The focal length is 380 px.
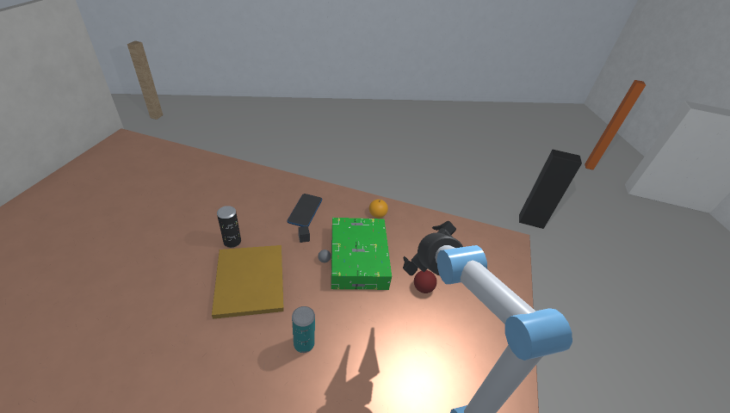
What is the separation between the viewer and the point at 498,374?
567mm

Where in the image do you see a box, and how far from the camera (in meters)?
(248, 281), 1.073 meters

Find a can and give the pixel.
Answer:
(229, 226)

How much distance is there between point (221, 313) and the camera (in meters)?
0.994

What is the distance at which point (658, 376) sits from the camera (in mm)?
1808

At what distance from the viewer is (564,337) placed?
1.580ft

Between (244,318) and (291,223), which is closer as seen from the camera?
(244,318)

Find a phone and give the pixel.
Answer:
(305, 210)

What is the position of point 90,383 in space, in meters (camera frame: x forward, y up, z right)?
(0.859, -0.396, -0.614)

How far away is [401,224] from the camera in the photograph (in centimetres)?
133.1

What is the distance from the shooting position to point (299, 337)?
905 mm

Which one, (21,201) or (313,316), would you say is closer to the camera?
(313,316)

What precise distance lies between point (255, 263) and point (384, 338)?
0.429 meters

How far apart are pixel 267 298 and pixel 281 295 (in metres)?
0.039

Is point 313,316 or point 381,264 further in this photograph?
point 381,264

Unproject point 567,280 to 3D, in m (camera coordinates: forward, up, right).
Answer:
(2.193, -0.421, 1.159)

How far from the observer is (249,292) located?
3.435 ft

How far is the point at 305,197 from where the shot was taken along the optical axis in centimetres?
137.3

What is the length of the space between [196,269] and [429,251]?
745 millimetres

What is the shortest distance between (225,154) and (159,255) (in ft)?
5.744
